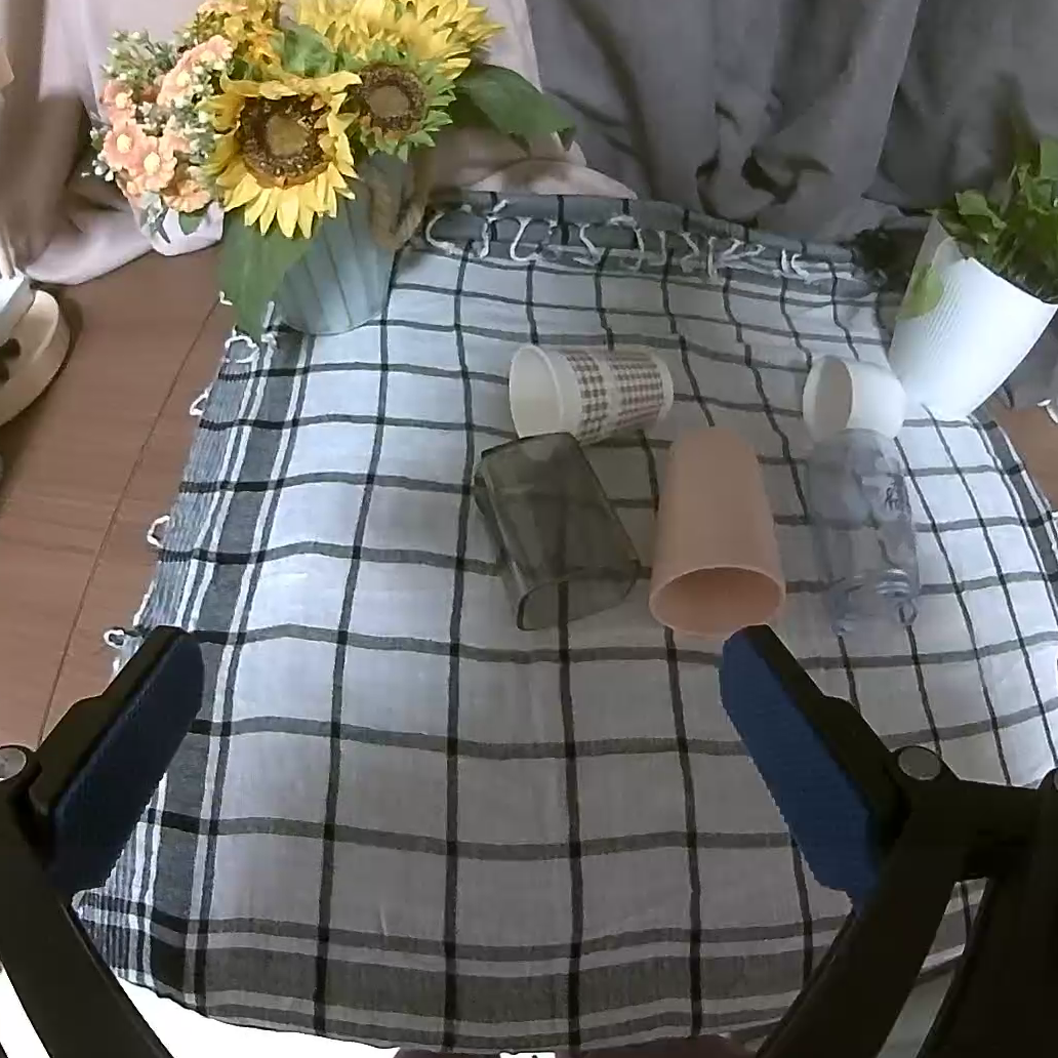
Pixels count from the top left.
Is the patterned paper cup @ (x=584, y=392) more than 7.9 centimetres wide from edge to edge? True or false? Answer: false
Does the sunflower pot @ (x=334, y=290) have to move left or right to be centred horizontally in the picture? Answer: right
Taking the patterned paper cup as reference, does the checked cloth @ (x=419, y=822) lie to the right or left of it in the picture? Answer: left
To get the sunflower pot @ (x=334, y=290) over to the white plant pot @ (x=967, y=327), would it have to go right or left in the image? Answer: right
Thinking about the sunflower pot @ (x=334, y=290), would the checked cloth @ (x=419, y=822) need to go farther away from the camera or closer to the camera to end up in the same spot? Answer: farther
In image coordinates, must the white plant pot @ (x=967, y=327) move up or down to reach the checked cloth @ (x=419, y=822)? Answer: down
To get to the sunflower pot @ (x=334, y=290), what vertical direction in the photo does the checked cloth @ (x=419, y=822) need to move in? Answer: up
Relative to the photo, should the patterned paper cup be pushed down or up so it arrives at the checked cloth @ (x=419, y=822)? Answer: down
